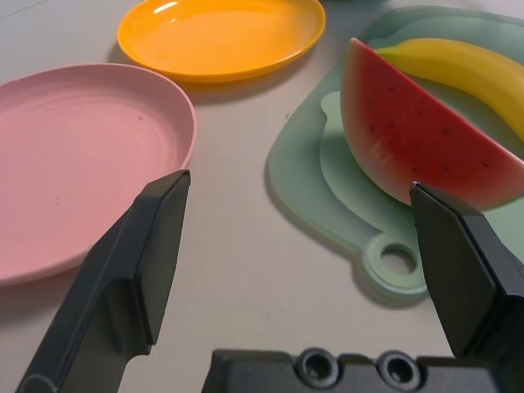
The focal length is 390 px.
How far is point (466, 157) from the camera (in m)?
0.194
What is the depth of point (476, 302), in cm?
8.5
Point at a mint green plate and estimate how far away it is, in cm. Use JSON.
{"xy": [317, 180], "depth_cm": 25.8}
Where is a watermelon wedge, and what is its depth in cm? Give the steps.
Position in the image: (407, 139)
Endpoints: (341, 93), (495, 206)
Size in pixels = √((495 − 341)² + (206 − 93)²) = 191 px
True size ≈ 11.3 cm
Depth = focal length × true size ÷ size in pixels = 390 × 11.3 ÷ 191 = 23.1 cm
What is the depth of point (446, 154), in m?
0.202
